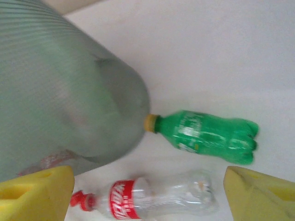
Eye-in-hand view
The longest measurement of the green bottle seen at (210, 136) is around 15.8 cm.
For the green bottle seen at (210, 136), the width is 5.7 cm.
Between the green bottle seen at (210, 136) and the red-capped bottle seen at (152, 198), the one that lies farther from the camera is the red-capped bottle.
